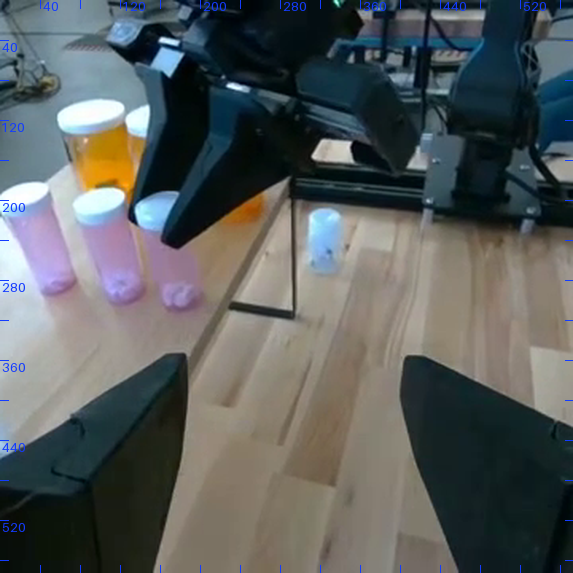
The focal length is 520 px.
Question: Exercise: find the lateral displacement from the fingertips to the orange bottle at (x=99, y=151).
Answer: 119 mm left

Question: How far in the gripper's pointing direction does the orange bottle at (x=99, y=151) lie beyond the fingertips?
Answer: ~263 mm

